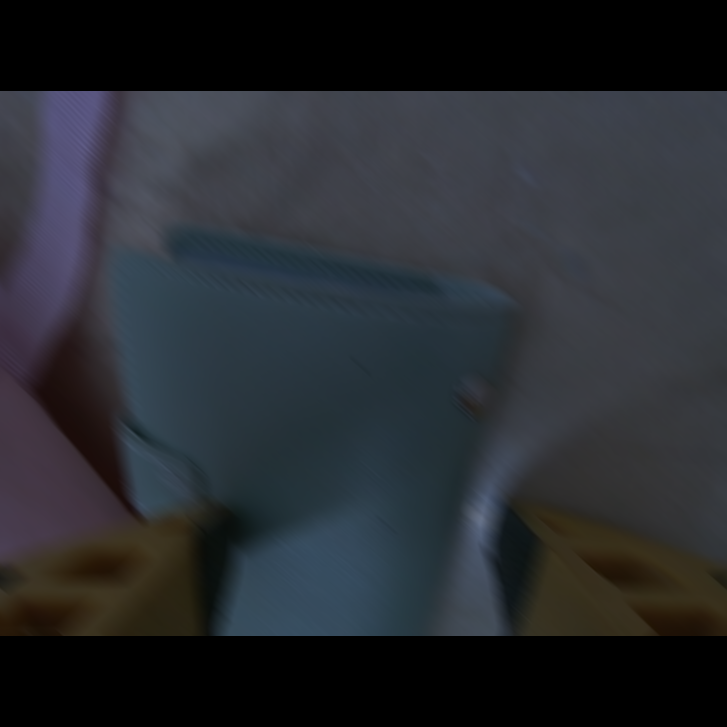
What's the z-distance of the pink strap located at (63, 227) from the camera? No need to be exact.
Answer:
131 millimetres
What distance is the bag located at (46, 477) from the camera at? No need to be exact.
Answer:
125 millimetres
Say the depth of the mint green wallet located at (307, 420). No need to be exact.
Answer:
84 millimetres
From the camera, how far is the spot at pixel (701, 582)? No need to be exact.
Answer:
61 millimetres
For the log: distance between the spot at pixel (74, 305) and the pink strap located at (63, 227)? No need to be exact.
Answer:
25 millimetres
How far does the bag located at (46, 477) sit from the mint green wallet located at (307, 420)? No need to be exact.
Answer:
91 millimetres
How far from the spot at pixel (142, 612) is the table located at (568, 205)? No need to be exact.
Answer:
84 millimetres
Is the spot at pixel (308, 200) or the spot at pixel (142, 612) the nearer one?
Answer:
the spot at pixel (142, 612)
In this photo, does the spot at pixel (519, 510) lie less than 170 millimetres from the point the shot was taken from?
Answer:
yes
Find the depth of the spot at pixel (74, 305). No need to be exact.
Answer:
143 millimetres
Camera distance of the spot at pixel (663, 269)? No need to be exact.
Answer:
65 millimetres
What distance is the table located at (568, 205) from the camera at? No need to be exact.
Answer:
68 millimetres
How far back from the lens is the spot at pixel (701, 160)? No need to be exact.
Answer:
59 millimetres
